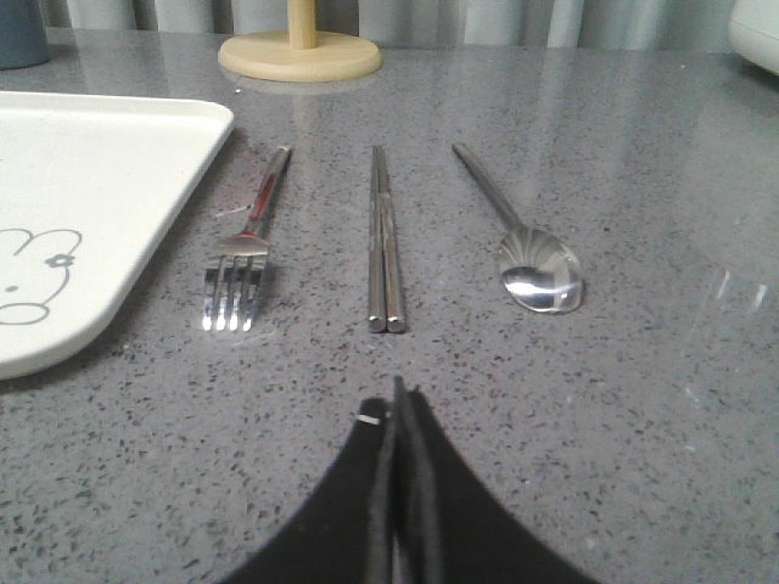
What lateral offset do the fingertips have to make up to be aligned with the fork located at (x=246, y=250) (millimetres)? Maybe 62 mm to the left.
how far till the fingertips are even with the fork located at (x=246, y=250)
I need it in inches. I'd say 5.5 in.
